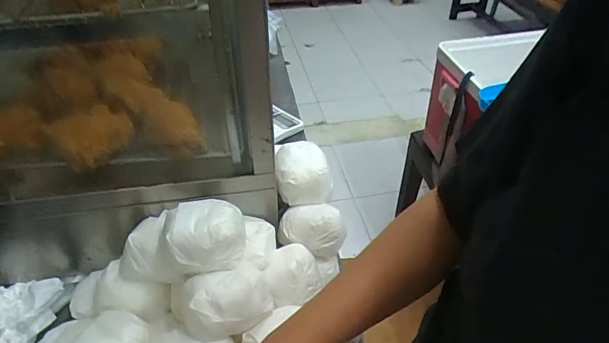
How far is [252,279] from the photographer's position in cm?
42.8

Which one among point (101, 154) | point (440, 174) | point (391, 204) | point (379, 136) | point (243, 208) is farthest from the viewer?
point (379, 136)

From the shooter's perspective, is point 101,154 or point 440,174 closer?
point 101,154

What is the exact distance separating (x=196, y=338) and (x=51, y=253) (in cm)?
26.2

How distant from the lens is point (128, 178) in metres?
0.500

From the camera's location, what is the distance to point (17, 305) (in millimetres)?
520

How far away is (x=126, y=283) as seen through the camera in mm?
478

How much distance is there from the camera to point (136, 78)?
564 millimetres

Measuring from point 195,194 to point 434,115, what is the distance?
2.917 ft

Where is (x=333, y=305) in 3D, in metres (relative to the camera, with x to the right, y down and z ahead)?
(0.024, 0.112, 0.356)

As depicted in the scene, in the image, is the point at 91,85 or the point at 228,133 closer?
the point at 228,133

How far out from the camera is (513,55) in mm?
1220

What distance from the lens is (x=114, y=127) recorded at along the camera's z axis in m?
0.481

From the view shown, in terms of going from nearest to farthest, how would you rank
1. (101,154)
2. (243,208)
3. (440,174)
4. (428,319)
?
1. (428,319)
2. (101,154)
3. (243,208)
4. (440,174)

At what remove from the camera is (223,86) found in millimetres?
513

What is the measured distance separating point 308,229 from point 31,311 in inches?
13.74

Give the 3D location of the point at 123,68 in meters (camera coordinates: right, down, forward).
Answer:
(-0.242, -0.137, 0.566)

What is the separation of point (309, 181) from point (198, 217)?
0.164 m

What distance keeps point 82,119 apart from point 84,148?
0.136 feet

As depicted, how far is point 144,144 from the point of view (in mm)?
481

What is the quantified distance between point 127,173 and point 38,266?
19.1cm

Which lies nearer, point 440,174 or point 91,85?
point 91,85

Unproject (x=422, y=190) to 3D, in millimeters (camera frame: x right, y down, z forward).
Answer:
(442, 70, 1584)
